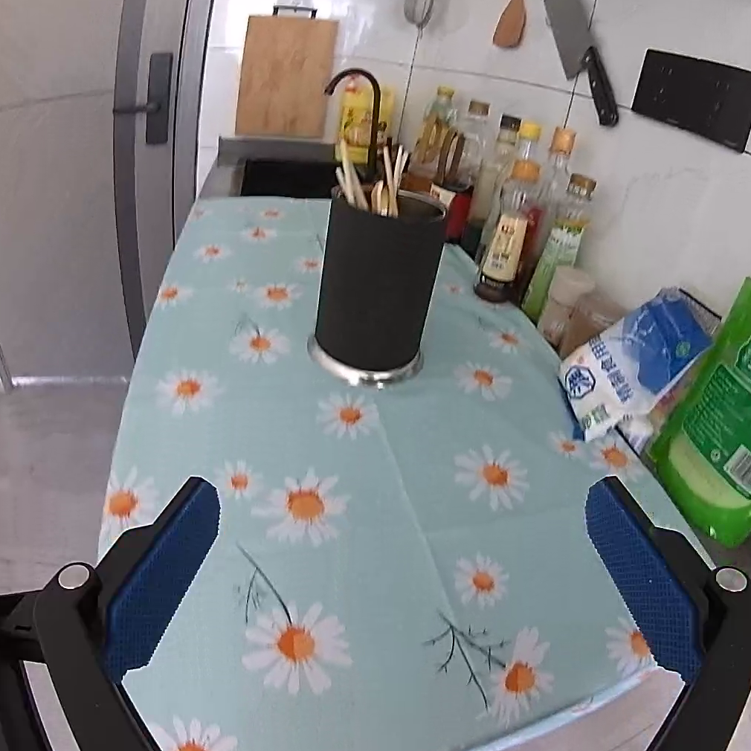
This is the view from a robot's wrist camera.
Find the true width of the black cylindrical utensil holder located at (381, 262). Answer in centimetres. Roughly 10.2 centimetres.
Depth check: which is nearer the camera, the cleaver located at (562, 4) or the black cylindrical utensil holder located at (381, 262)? The black cylindrical utensil holder, it seems.
